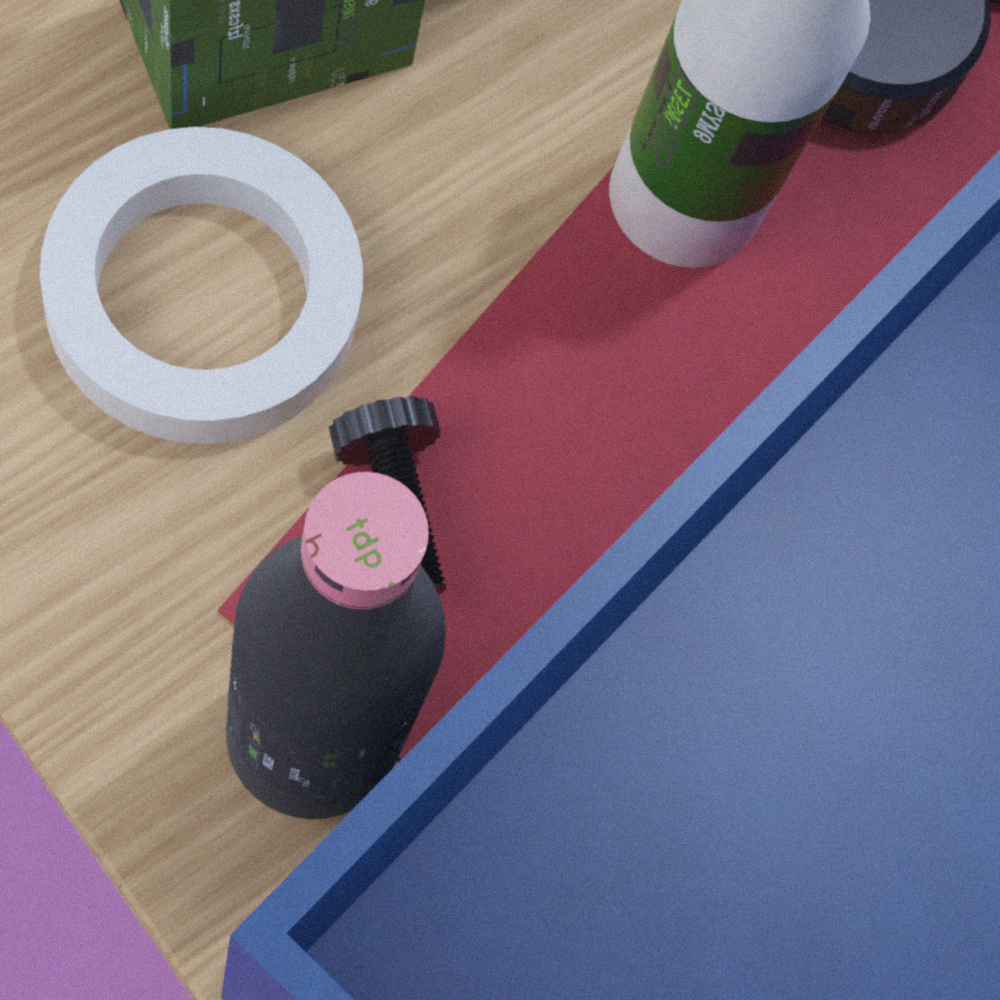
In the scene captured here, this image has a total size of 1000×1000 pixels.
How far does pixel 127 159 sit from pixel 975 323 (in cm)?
32.4

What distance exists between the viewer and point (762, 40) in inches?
26.30

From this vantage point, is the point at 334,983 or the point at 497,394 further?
the point at 497,394

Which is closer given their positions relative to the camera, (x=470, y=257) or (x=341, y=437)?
(x=341, y=437)

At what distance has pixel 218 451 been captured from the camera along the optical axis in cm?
76.4

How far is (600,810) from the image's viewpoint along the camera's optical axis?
0.737 metres

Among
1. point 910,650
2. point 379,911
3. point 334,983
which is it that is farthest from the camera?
point 910,650

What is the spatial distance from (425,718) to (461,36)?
0.271 meters

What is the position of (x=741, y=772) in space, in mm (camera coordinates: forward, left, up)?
(748, -84, -95)

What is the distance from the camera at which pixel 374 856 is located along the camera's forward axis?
23.83 inches

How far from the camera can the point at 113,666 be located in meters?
0.735

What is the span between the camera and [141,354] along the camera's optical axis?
0.746 m

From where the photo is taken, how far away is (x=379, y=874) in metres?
0.711

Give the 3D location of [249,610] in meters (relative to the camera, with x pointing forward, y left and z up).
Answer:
(0.592, 0.069, -0.031)

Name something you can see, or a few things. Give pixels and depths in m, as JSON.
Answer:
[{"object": "bottle", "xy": [334, 650], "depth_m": 0.564}]

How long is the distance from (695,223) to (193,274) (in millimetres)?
184

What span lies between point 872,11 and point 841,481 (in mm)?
183

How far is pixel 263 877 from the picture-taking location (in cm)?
71.9
